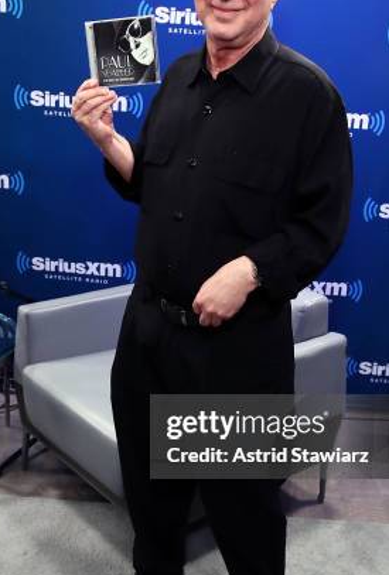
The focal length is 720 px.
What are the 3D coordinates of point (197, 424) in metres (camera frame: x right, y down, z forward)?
(0.01, 0.31, 1.61)

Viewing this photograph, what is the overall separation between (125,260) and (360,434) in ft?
4.07

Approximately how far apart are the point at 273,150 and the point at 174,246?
11.2 inches

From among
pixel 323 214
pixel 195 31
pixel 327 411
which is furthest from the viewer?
pixel 195 31

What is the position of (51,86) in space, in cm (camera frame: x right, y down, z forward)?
(-56, -79, 284)

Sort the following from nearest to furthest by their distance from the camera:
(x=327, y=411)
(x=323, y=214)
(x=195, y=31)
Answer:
(x=323, y=214) → (x=327, y=411) → (x=195, y=31)

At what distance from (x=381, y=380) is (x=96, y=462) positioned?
1.52 metres

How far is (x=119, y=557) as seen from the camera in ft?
7.07

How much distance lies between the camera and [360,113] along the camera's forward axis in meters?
2.77

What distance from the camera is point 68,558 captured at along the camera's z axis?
7.01 feet

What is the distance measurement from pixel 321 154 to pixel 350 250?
5.18 feet

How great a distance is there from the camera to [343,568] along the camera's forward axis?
2134mm

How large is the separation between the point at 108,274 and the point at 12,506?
109 cm

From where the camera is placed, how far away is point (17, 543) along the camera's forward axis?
219 centimetres

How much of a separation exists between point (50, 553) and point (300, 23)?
2031 mm

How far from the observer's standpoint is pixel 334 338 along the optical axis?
2.26 m

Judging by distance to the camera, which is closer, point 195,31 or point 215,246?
point 215,246

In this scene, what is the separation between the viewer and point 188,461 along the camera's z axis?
170 cm

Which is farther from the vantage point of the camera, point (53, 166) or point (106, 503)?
point (53, 166)

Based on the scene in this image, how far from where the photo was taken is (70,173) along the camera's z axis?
295 centimetres

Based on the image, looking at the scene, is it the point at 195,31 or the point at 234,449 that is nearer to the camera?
the point at 234,449

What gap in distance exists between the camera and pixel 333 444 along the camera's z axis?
94.2 inches

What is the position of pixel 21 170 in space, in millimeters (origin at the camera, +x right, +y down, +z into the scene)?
(-713, -485, 2979)
